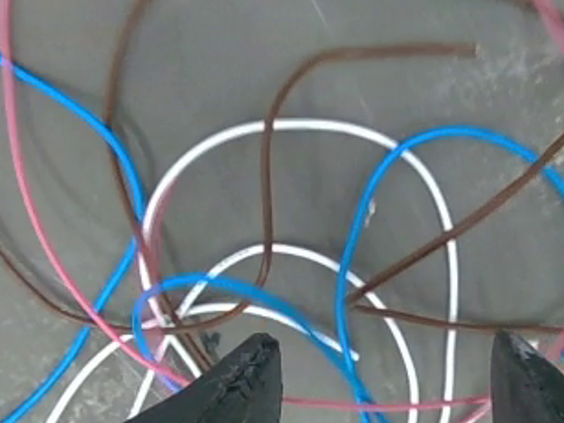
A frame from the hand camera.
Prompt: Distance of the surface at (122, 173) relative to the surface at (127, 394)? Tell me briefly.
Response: Looks like 57 mm.

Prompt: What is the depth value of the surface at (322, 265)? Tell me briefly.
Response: 181 mm from the camera.

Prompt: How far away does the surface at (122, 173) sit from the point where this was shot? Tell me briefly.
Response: It's about 181 mm away.

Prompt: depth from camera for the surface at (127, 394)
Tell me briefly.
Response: Roughly 190 mm.

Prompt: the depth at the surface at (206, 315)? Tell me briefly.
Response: It's roughly 184 mm from the lens.

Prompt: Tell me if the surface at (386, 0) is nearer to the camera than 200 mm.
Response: yes

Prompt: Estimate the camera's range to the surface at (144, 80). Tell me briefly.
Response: Roughly 177 mm.

